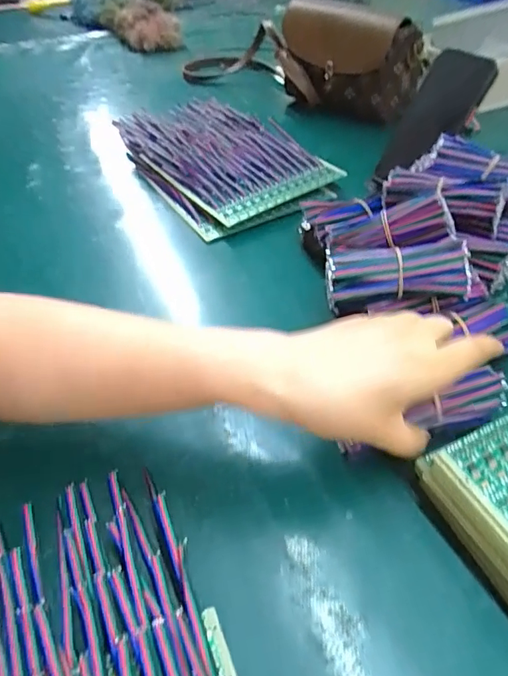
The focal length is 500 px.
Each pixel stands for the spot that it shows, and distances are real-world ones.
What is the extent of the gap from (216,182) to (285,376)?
357 millimetres

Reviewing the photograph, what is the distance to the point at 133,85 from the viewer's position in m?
0.873

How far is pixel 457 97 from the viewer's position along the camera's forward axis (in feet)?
1.672

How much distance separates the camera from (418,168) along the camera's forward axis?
0.460 meters

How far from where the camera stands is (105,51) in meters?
1.006

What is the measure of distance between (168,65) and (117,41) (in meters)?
0.142

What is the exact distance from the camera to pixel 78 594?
0.825ft

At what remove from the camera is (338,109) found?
0.721 m

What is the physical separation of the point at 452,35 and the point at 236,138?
0.391 meters

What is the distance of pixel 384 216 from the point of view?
42.0 centimetres

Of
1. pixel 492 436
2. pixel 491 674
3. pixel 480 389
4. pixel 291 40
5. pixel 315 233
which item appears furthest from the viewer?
pixel 291 40

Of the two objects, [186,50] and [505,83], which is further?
[186,50]

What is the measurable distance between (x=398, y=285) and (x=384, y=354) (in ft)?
0.348

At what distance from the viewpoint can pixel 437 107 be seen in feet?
1.737

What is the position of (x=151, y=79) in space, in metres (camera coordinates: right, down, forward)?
(-0.190, -0.481, 0.920)

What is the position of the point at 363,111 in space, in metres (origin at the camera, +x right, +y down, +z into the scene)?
(0.157, -0.325, 0.709)

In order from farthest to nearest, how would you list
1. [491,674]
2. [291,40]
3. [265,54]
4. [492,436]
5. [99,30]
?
1. [99,30]
2. [265,54]
3. [291,40]
4. [492,436]
5. [491,674]

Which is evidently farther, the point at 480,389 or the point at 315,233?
the point at 315,233

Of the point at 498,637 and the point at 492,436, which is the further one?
the point at 492,436

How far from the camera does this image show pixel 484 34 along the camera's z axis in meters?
0.719

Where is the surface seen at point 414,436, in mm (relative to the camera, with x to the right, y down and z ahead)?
(94, 58, 292)

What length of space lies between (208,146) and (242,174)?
0.195 ft

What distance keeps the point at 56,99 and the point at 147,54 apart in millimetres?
276
